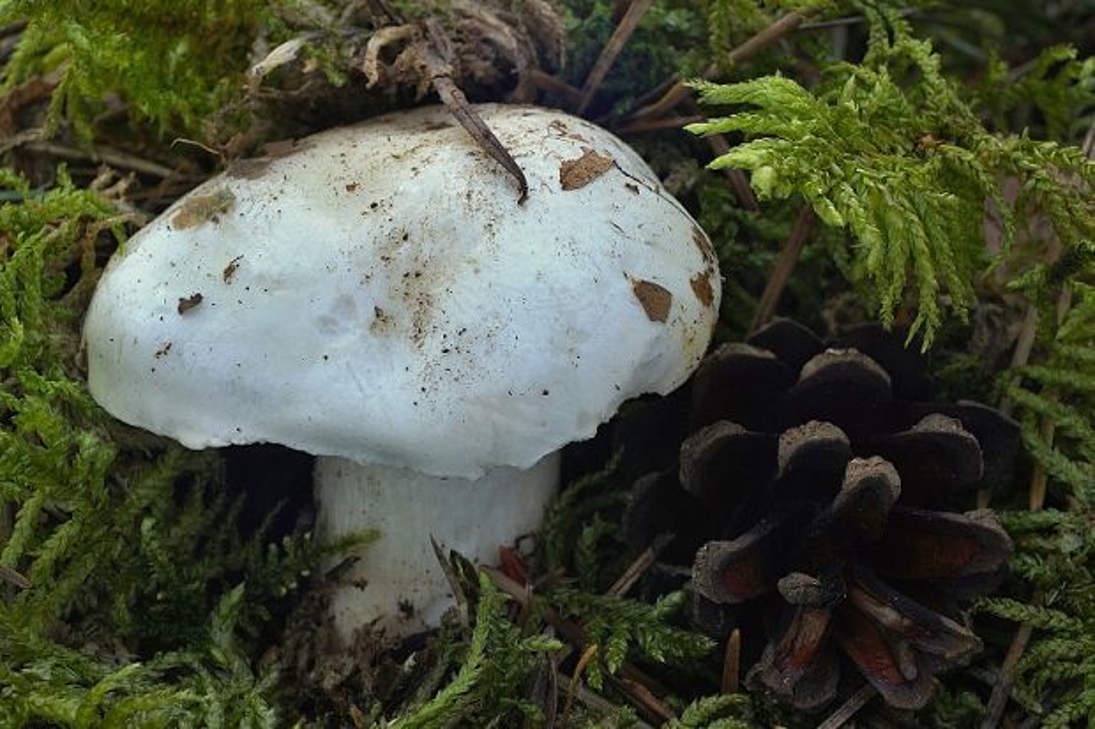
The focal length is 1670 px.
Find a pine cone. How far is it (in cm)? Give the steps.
Pixel: (834, 509)
Endpoints: (739, 346), (933, 685)
Apparent span = sqrt((933 - 739)^2 + (685 - 346)^2) = 391 px
Physical span ≈ 4.7 cm
Depth = focal length * physical span / apparent span = 1670 * 4.7 / 391 = 20.1 cm
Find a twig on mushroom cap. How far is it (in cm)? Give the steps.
Pixel: (461, 105)
Endpoints: (424, 23), (523, 203)
Apparent span = sqrt((523 - 424)^2 + (203 - 23)^2) = 205 px
Physical span ≈ 2.5 cm
Depth = focal length * physical span / apparent span = 1670 * 2.5 / 205 = 20.4 cm
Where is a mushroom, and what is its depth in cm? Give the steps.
Pixel: (408, 329)
Endpoints: (90, 376), (716, 281)
Apparent span = sqrt((716 - 90)^2 + (376 - 281)^2) = 633 px
Physical span ≈ 7.4 cm
Depth = focal length * physical span / apparent span = 1670 * 7.4 / 633 = 19.5 cm
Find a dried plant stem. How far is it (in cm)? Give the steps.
Pixel: (716, 69)
Endpoints: (633, 120), (804, 15)
Apparent span = sqrt((804 - 633)^2 + (120 - 15)^2) = 201 px
Physical span ≈ 2.9 cm
Depth = focal length * physical span / apparent span = 1670 * 2.9 / 201 = 24.1 cm
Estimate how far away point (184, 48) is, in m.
0.23
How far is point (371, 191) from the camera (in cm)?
19.9
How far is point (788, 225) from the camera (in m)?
0.24
